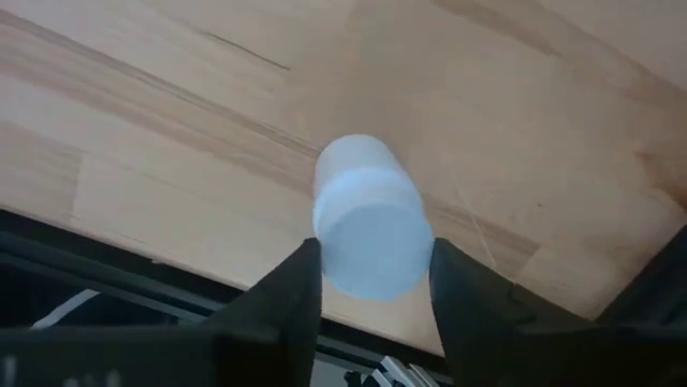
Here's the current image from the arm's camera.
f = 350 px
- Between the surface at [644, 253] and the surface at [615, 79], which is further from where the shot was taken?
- the surface at [644, 253]
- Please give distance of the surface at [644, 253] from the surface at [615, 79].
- 11.3 cm
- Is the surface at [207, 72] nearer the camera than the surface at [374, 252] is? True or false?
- false
